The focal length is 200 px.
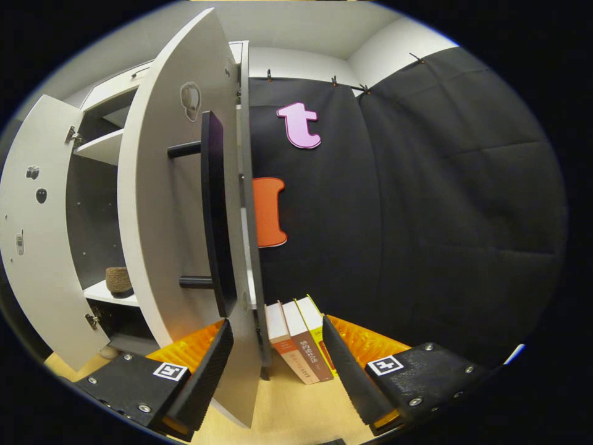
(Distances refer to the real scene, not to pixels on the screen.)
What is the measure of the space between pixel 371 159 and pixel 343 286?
2.366ft

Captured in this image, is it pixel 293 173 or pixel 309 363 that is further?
pixel 293 173

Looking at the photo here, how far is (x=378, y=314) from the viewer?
0.917 metres

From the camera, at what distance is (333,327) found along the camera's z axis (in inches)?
4.89

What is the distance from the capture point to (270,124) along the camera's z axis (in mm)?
796

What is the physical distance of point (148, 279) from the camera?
3.41 inches

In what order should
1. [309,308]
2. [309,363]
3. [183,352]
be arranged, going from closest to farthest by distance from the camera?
[183,352]
[309,363]
[309,308]

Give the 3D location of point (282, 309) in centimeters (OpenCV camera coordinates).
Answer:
(-3.0, 25.6, 46.4)

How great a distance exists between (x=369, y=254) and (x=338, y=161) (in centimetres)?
51.9

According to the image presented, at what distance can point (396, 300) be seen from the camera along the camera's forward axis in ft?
2.817

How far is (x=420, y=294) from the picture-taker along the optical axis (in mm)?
752

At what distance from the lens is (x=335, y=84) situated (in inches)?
35.39

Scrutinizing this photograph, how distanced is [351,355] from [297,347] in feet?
1.089

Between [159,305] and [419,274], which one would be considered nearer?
[159,305]

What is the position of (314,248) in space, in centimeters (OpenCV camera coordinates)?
(7.8, 12.8, 84.6)

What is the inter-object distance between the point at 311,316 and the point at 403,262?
66.3cm

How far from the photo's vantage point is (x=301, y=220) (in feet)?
2.732

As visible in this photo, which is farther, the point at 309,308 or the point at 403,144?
the point at 403,144

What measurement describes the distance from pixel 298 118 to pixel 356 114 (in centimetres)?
37.1

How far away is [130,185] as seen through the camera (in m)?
0.082

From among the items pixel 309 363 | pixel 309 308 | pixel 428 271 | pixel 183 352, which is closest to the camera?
pixel 183 352

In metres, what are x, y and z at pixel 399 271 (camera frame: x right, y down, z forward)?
(0.524, 0.271, 0.868)

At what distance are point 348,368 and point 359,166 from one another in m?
0.952
